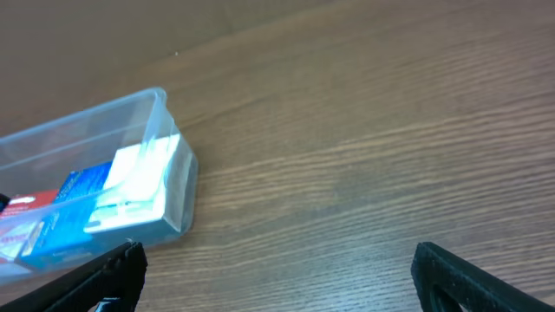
How far apart are the fingertips and the container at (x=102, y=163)? A rough figure will do. Tell me briefly.
Answer:
34 centimeters.
